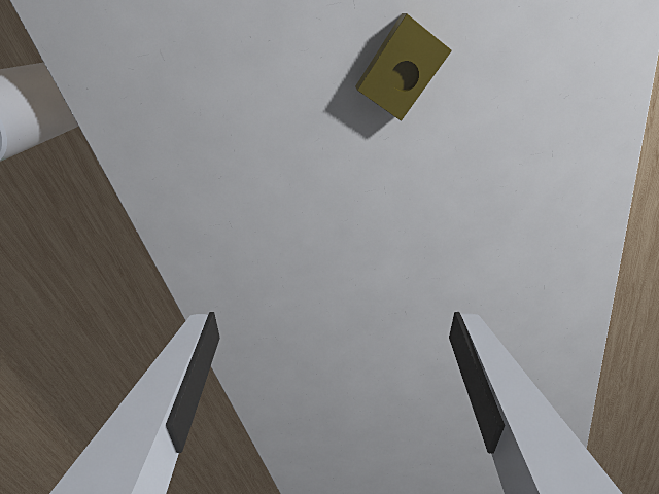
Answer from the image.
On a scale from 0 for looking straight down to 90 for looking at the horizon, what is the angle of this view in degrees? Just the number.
30

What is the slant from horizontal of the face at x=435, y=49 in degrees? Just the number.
0

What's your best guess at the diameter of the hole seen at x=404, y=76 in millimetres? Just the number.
28

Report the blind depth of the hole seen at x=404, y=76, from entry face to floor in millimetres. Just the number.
10

